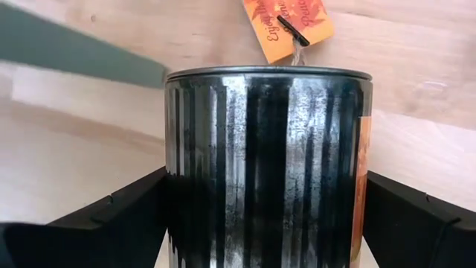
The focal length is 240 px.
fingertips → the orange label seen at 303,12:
3.5 in
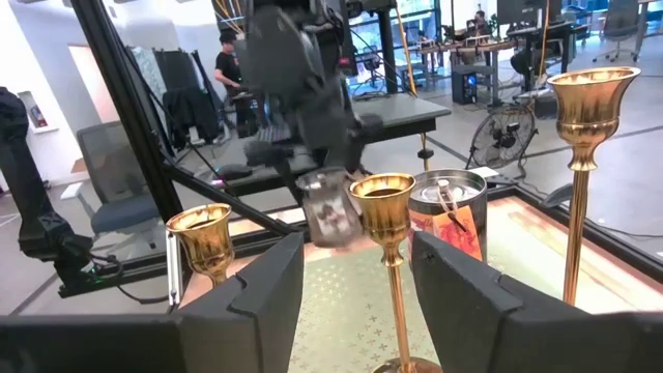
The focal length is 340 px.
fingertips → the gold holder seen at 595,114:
5.0 in
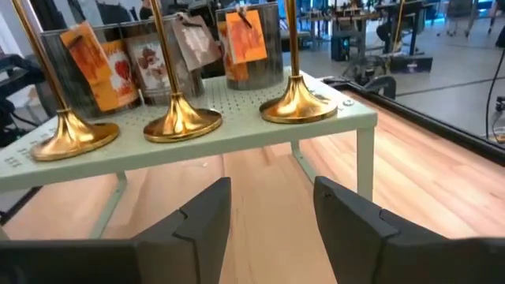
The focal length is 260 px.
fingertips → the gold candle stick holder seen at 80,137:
6.9 in
